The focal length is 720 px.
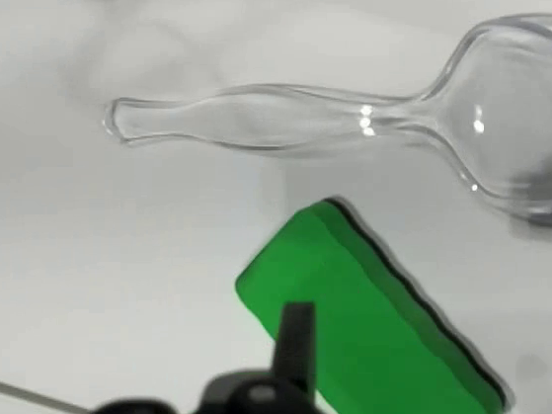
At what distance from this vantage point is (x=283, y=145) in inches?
11.00

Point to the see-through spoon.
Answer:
[342,117]

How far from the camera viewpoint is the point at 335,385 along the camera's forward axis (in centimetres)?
27.1

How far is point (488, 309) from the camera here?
249 mm

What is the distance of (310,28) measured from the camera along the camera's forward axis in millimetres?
261

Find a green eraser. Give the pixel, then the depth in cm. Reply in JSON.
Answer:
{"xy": [362, 322], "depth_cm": 25.9}

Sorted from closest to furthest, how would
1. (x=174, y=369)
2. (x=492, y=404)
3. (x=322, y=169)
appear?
(x=492, y=404), (x=322, y=169), (x=174, y=369)

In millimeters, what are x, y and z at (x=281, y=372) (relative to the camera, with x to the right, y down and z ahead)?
(1, 29, 126)

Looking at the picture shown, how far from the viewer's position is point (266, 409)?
0.114 metres

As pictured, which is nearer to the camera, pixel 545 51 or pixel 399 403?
pixel 545 51

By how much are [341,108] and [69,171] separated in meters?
0.149

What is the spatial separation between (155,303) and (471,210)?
162 millimetres

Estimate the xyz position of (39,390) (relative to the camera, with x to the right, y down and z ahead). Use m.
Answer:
(-0.129, 0.102, 0.409)

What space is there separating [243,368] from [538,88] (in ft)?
0.564

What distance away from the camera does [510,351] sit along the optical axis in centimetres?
24.8

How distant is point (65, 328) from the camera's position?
15.03 inches

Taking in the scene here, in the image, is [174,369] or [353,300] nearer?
[353,300]

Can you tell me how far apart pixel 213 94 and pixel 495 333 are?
0.464ft

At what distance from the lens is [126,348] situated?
0.360 metres
